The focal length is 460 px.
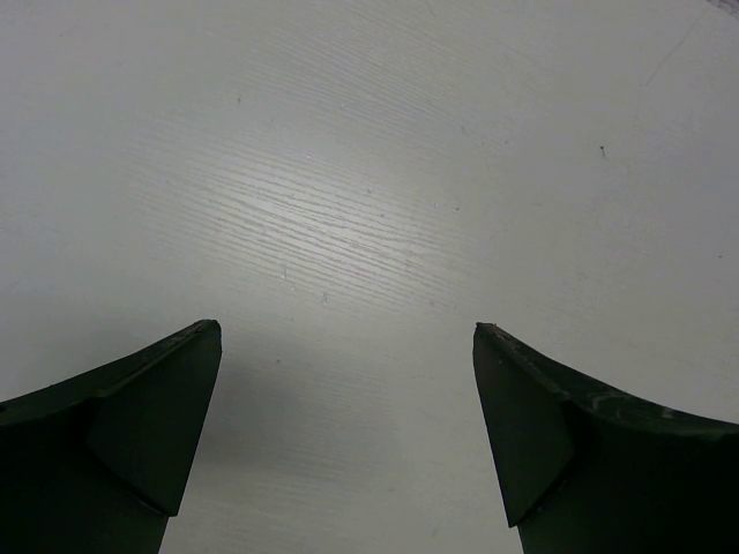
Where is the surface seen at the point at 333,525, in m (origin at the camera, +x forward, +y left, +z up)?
(0.313, 0.019, -0.170)

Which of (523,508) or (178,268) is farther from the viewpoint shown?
(178,268)

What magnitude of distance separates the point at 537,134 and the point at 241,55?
22.8cm

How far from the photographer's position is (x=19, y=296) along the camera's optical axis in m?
0.269

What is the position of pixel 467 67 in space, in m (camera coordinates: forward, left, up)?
(0.341, -0.080, 0.162)

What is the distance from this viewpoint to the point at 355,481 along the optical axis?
31.7 centimetres

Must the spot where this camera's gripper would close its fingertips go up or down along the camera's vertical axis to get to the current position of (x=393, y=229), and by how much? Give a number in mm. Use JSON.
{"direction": "up", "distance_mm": 54}

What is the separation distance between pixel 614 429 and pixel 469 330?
278 millimetres

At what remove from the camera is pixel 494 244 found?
1.130 ft

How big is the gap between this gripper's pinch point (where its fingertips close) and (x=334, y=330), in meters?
0.166

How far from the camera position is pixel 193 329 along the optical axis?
133mm

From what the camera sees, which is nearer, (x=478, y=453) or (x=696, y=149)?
(x=478, y=453)

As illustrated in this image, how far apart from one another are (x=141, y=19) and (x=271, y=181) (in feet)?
0.428

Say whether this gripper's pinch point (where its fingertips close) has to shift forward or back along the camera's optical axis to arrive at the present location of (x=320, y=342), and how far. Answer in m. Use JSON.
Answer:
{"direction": "forward", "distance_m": 0.162}

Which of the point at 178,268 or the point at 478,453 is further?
the point at 478,453

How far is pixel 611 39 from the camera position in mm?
372

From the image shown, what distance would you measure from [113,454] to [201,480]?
0.232m

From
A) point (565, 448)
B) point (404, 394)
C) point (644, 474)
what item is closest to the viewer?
point (644, 474)

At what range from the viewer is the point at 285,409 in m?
0.306

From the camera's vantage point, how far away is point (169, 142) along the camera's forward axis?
11.41 inches

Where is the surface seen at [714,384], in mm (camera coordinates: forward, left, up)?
(395, -311, -91)

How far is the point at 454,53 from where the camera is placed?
338 millimetres

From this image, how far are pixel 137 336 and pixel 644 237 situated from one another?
1.305 ft

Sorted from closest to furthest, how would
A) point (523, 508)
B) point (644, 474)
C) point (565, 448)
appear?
1. point (644, 474)
2. point (565, 448)
3. point (523, 508)

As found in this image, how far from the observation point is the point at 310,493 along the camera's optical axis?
12.17 inches

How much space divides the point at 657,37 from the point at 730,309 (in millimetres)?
247

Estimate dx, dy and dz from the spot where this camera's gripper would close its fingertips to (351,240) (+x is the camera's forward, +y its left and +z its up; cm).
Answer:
(16.9, 0.1, 4.5)
